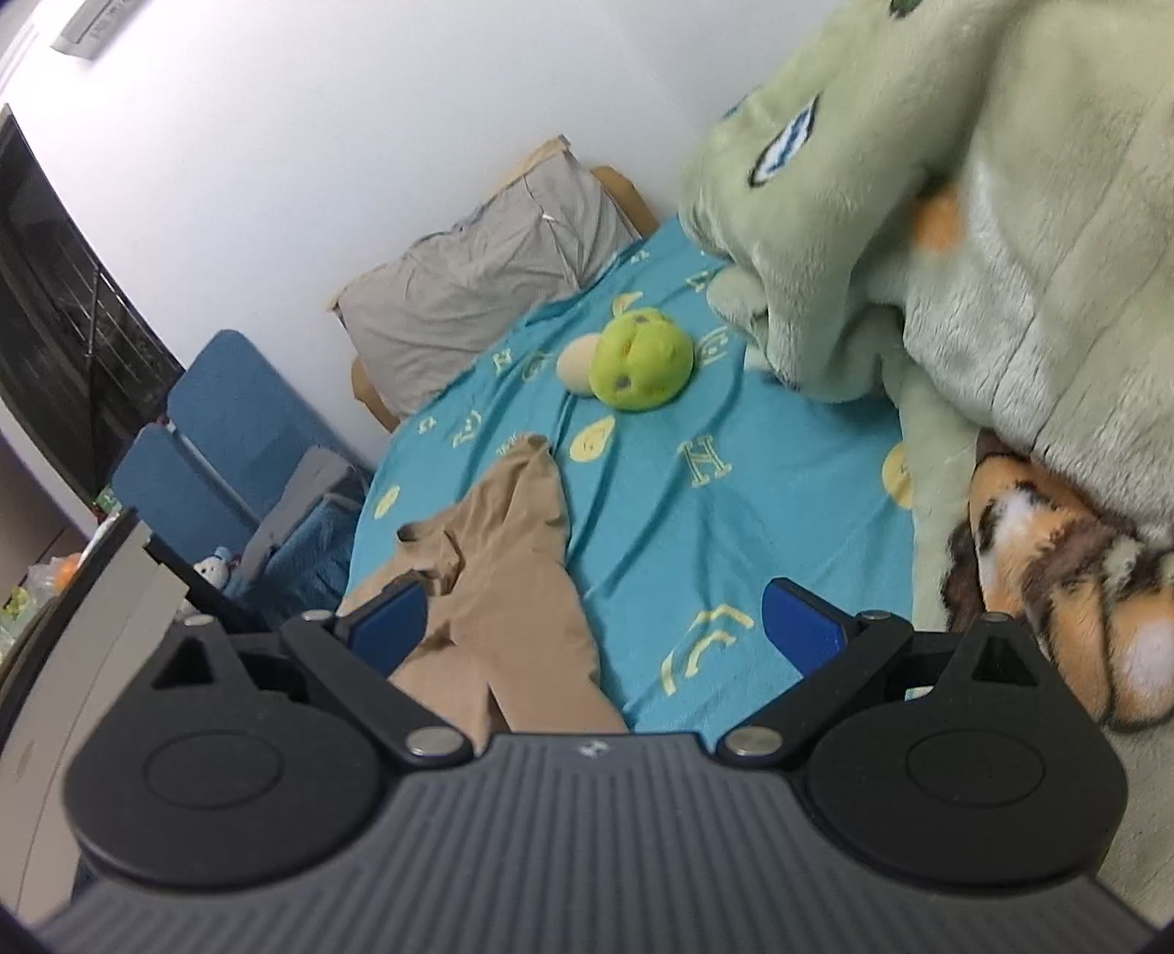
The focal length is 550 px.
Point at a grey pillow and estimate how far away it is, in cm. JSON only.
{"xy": [478, 279], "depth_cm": 108.7}
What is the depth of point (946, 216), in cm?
17.8
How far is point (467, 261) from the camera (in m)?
1.102
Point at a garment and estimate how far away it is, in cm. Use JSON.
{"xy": [507, 587], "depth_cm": 45.4}
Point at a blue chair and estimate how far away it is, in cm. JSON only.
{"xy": [219, 439], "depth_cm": 128.7}
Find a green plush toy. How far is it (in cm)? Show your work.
Location: (642, 360)
Edge pixels: (605, 327), (657, 407)
Span in pixels = √((657 − 605)² + (407 − 327)²) = 95 px
Physical span ≈ 11.0 cm
Depth = focal length × physical span / span in pixels = 550 × 11.0 / 95 = 63.7 cm
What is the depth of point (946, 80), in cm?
13.3
